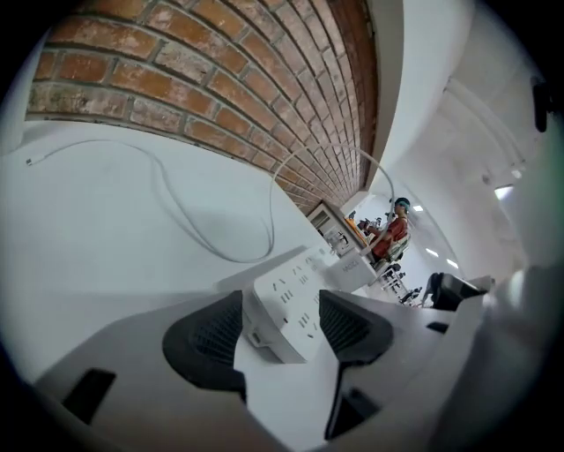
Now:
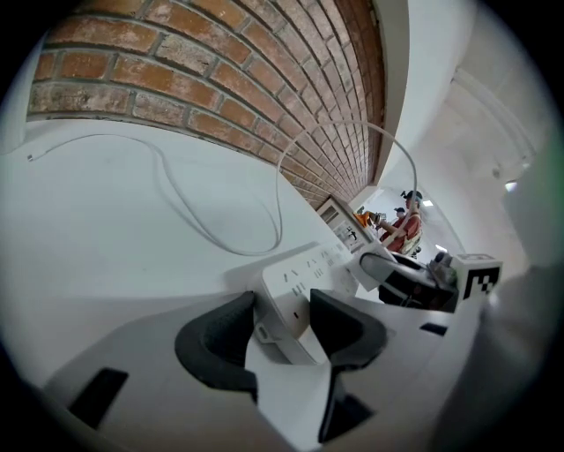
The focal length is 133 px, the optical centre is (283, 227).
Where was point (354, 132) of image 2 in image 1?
[346, 140]
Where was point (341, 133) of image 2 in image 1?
[333, 141]
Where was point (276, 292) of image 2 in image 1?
[266, 299]
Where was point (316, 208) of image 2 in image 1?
[308, 213]
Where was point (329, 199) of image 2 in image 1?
[320, 204]
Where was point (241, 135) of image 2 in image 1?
[236, 143]
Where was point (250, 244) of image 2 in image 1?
[244, 251]
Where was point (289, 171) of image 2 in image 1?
[282, 178]
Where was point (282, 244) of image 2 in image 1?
[274, 250]
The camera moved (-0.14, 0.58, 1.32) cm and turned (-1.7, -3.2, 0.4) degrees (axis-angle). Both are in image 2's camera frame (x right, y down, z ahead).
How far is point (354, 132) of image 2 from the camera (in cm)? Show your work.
Match in image 1: (346, 140)
Lens distortion: too large to triangulate
Depth ≈ 64.0 cm
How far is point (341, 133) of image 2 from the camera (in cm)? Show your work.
Match in image 1: (333, 141)
Lens distortion: too large to triangulate
Depth ≈ 58.5 cm
